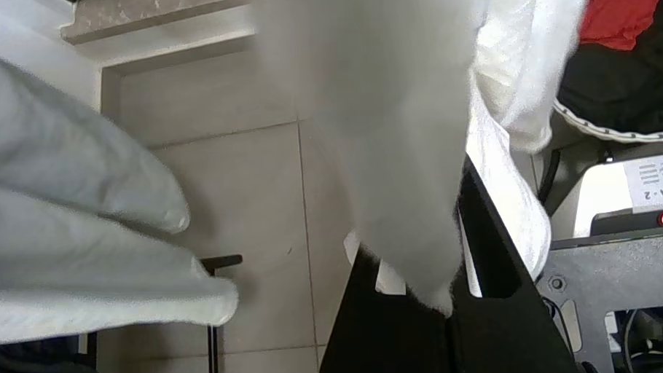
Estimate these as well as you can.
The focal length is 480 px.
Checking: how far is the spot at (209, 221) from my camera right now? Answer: 4.5 ft
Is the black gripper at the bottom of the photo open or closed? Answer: The gripper looks closed, with its two black jaws together.
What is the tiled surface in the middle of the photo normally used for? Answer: Walking and standing on.
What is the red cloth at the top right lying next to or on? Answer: The red cloth is lying against black fabric.
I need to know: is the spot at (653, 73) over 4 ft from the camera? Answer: no
